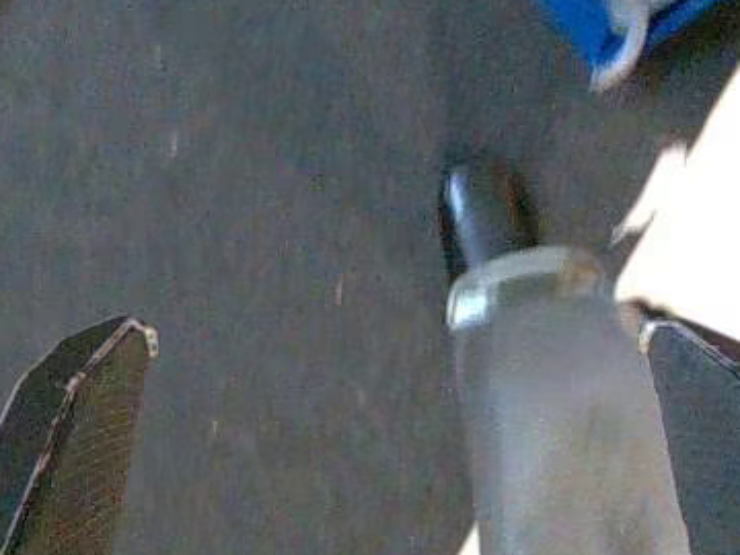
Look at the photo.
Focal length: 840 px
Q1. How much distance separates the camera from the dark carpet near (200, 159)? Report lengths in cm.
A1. Estimated at 66.6 cm.

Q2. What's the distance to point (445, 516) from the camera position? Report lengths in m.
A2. 0.717 m or so.

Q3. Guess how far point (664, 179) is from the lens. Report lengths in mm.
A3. 626 mm from the camera.

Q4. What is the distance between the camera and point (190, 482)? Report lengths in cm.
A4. That's 74.4 cm.

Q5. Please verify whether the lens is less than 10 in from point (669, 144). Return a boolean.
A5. False

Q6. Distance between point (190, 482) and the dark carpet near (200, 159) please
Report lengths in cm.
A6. Roughly 28.6 cm in a straight line.

